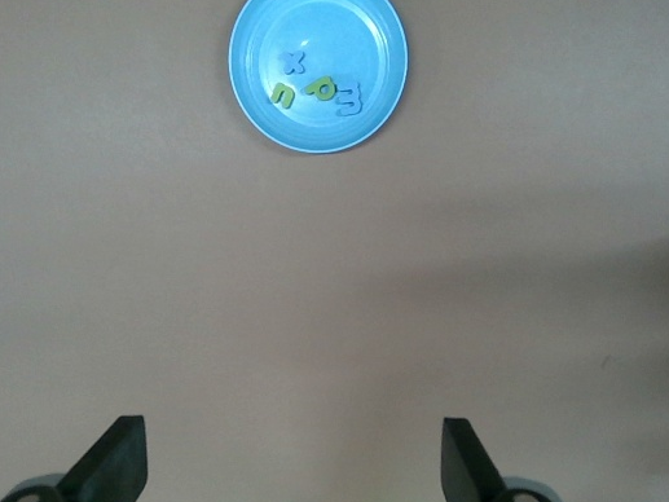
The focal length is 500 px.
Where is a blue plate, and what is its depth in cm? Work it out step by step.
Location: (318, 44)
Opposite edges: (229, 58), (406, 58)
Apparent size = 406 − 229 = 177 px
True size ≈ 19.8 cm
Distance = focal length × true size ÷ apparent size = 500 × 19.8 ÷ 177 = 55.9 cm
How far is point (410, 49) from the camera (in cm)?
57.5
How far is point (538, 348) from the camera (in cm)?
64.7
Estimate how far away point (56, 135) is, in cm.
59.7
